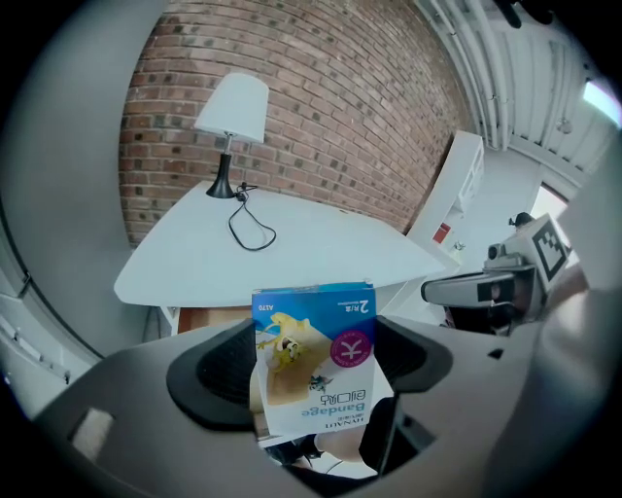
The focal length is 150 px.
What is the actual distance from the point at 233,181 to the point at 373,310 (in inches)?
28.35

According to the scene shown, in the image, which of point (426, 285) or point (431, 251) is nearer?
point (426, 285)

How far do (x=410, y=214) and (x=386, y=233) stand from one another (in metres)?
0.878

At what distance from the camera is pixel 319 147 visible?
650mm

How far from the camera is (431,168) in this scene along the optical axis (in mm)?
1103

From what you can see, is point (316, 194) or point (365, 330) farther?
point (316, 194)

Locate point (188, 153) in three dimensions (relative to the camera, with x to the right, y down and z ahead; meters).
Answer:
(-0.509, -0.384, 0.428)

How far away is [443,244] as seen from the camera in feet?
5.074

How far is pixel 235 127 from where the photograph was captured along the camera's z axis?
27.9cm

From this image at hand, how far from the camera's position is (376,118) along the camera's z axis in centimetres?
64.9

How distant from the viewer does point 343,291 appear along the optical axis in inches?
3.51

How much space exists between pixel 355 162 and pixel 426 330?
92.5 centimetres

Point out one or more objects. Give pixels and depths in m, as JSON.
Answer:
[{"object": "flat blue-and-tan bandage packet", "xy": [313, 363], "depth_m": 0.078}]

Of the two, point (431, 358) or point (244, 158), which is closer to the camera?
point (431, 358)

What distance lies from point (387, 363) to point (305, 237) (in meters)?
0.335

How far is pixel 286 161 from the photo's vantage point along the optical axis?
2.075 feet

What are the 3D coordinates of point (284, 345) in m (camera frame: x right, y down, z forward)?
(-0.018, 0.060, 0.079)

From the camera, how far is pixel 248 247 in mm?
263
